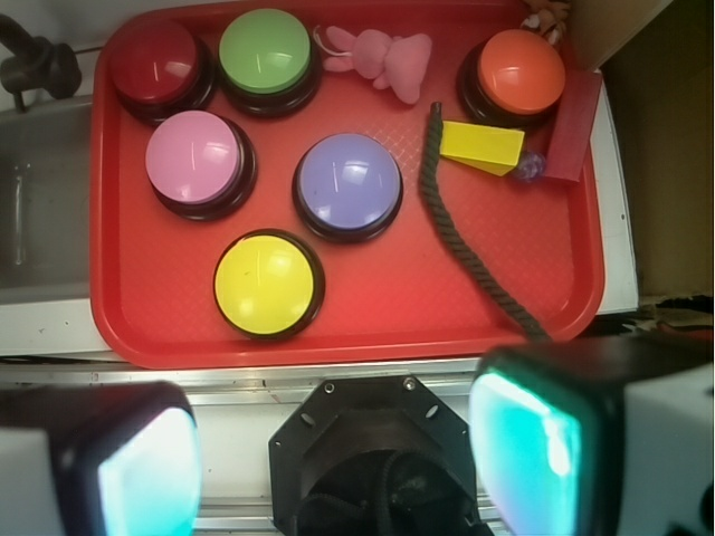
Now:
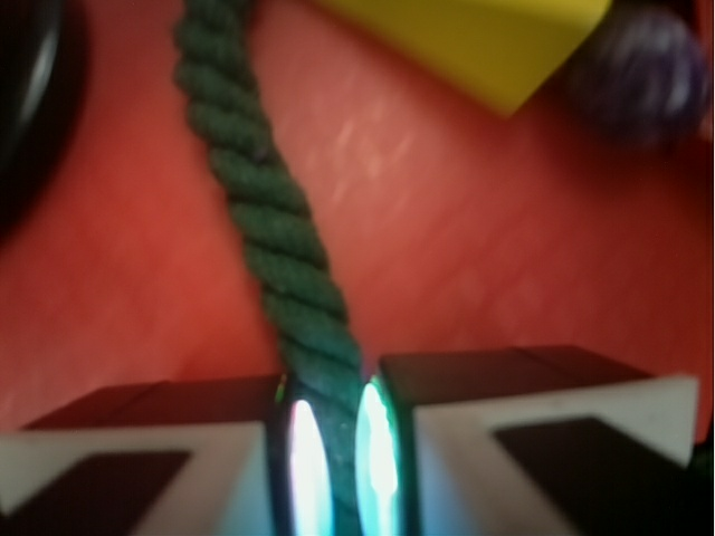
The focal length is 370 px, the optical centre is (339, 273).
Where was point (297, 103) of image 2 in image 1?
[445, 190]
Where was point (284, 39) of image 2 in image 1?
[438, 175]
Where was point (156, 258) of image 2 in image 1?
[420, 233]
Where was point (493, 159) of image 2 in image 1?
[493, 196]
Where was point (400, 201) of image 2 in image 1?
[473, 210]
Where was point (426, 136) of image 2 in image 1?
[476, 193]
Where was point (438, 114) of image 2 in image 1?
[478, 187]
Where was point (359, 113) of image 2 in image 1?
[460, 190]
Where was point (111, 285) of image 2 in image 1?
[410, 240]
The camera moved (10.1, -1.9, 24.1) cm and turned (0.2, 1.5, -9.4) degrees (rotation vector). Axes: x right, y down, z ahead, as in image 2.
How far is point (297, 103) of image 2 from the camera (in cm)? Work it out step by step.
In image 1: (445, 190)
Lens distortion: small
Corrected for the turn = (445, 190) rotated by (-0.2, -1.5, 9.4) degrees = (446, 209)
Disparity in x = 446 − 297 = 149 px
Pixels from centre = 446 − 339 = 107 px
Depth = (focal length × move right − pixels from centre × move ahead) ÷ disparity = (370 × 10.1 − 107 × 24.1) ÷ 149 = (3737 − 2578.7) ÷ 149 = 1158.3 ÷ 149 = 7.8 cm
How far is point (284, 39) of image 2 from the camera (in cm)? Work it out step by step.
In image 1: (438, 175)
Lens distortion: too large to triangulate
Depth ≈ 7.6 cm
